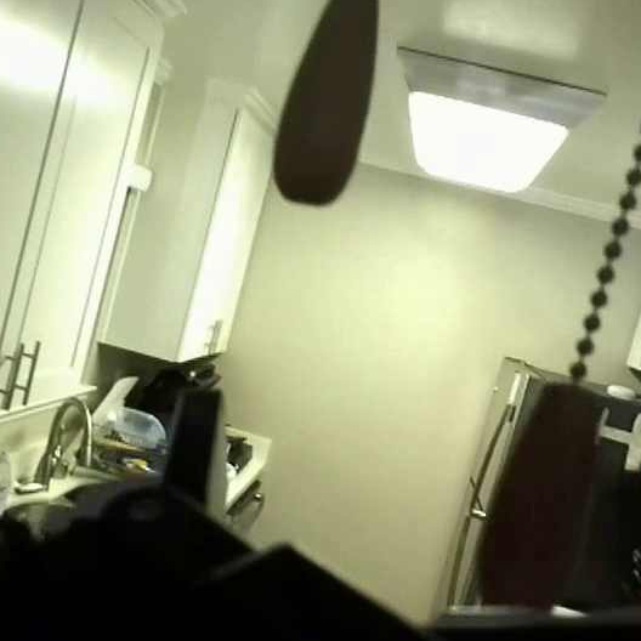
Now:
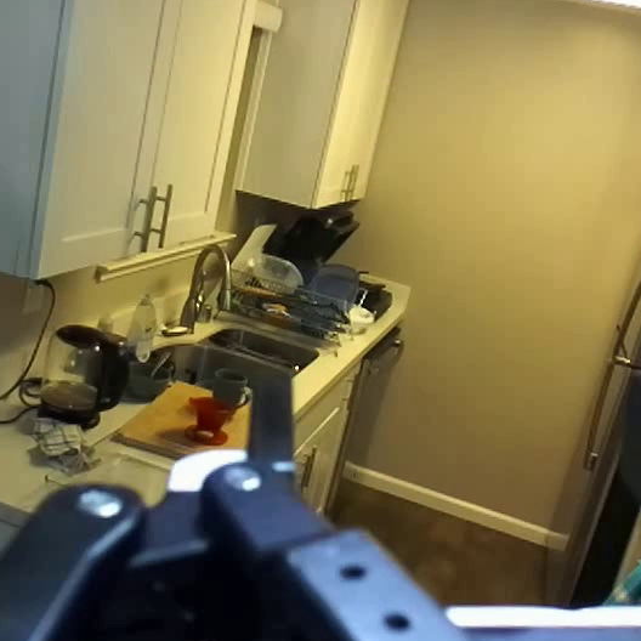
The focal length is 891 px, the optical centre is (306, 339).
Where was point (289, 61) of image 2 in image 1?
[157, 220]
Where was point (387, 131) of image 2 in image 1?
[250, 288]
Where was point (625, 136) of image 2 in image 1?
[472, 300]
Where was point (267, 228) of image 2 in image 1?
[129, 381]
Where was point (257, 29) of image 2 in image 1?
[130, 189]
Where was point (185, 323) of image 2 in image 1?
[39, 479]
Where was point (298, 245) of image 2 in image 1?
[159, 398]
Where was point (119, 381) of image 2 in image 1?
out of view
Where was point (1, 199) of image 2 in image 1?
out of view
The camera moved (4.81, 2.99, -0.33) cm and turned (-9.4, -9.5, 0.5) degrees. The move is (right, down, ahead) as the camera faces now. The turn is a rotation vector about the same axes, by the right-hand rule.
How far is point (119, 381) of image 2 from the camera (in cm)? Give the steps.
Same point in image 1: out of view, so can't triangulate
Depth by eye ≈ 236.2 cm
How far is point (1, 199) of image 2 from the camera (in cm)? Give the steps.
Same point in image 1: out of view, so can't triangulate
Depth by eye ≈ 167.6 cm
